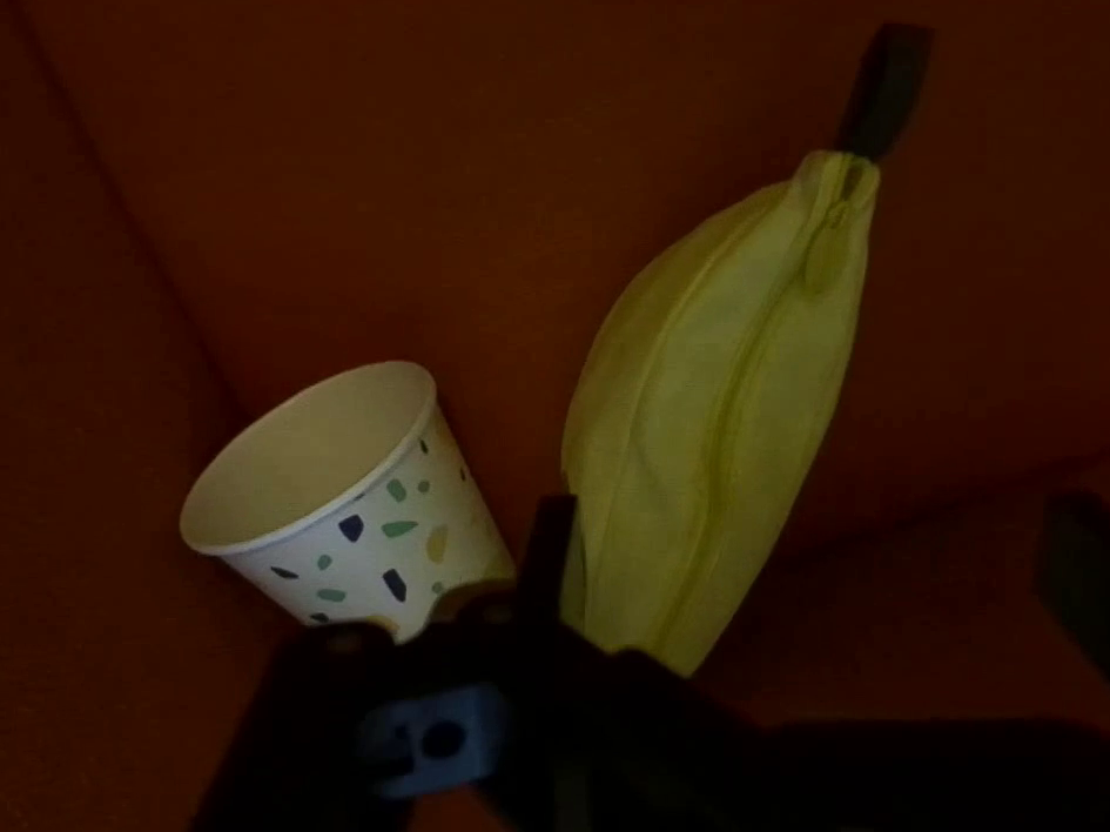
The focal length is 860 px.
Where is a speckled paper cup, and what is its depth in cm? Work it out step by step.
Pixel: (333, 504)
Opposite edges: (232, 567), (465, 466)
Span in the image = √((465 − 232)² + (567 − 466)²) = 254 px
Actual span ≈ 7.9 cm
Distance = focal length × actual span / span in the image = 860 × 7.9 / 254 = 26.7 cm
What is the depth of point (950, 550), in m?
0.36
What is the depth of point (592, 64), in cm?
28.8
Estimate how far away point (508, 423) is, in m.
0.34
